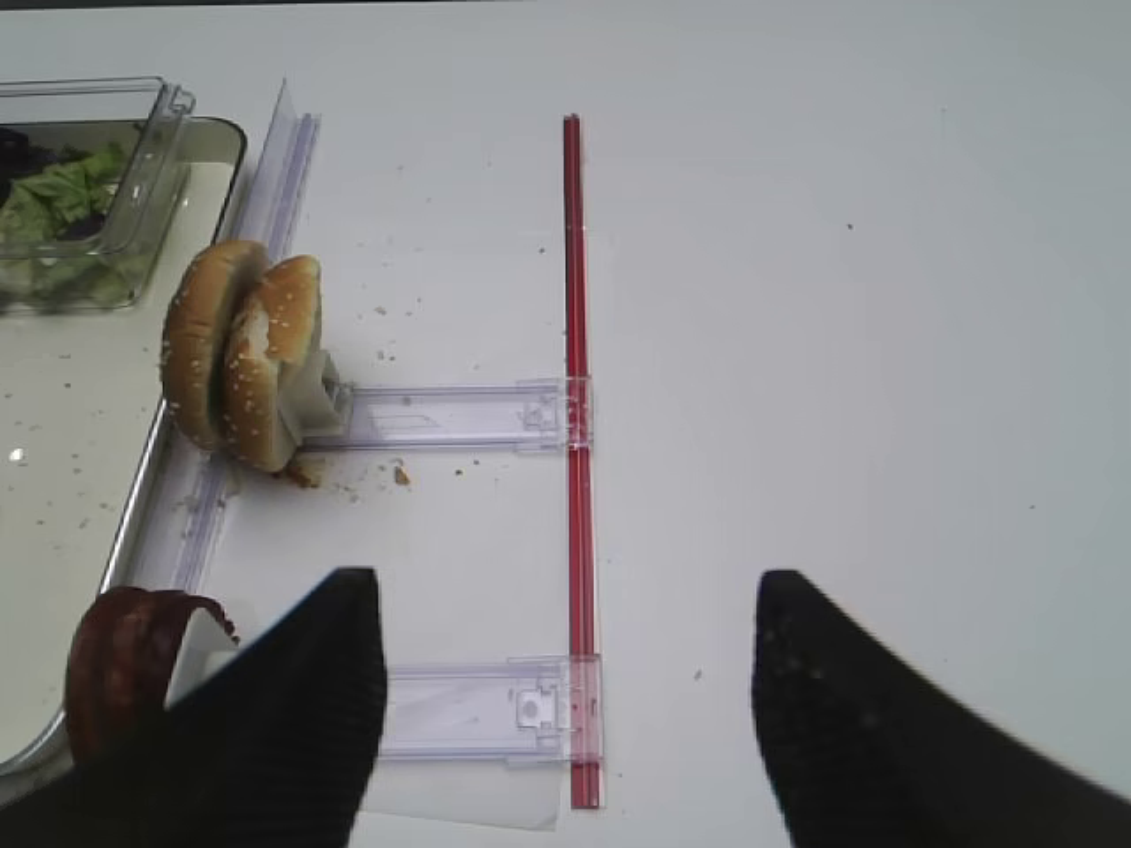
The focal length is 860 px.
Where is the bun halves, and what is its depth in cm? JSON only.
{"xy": [241, 354], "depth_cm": 33.0}
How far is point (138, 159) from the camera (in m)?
0.447
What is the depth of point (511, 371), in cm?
42.2
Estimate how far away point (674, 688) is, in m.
0.332
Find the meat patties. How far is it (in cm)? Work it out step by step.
Position in the image: (126, 654)
Opposite edges: (80, 623), (163, 697)
Span in pixels = sqrt((163 - 80)^2 + (697 - 623)^2) = 111 px
Physical span ≈ 3.7 cm
Depth = focal length * physical span / span in pixels = 860 * 3.7 / 111 = 28.7 cm
